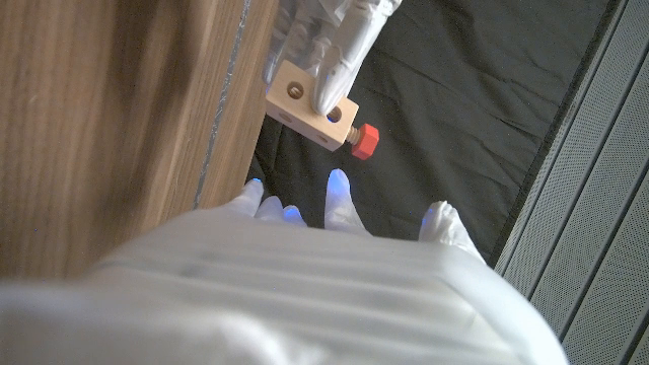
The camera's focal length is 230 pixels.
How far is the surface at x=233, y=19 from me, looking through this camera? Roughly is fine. Its depth is about 30 centimeters.
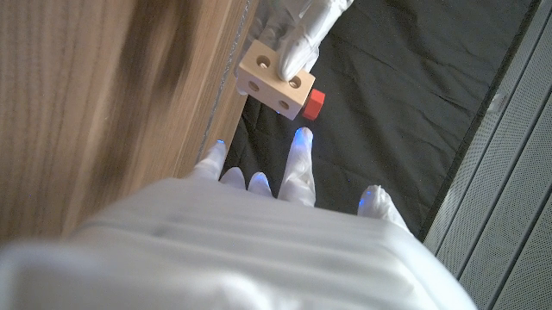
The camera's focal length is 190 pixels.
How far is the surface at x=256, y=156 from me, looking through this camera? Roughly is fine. Its depth is about 69 centimeters.
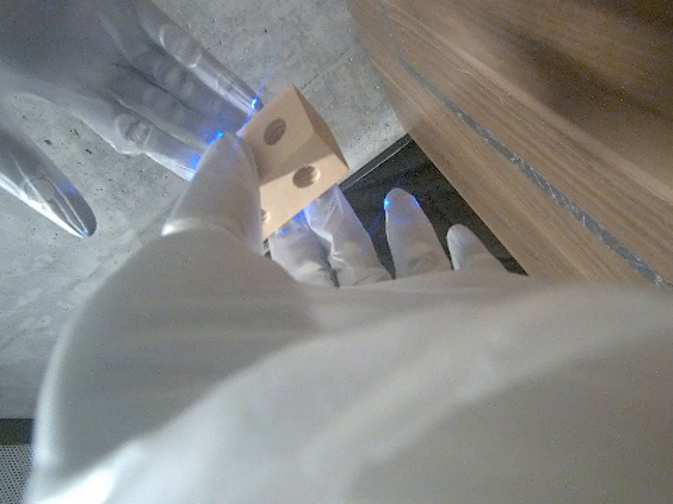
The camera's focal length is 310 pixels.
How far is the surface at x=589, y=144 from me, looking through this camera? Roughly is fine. Its depth is about 19 centimeters.
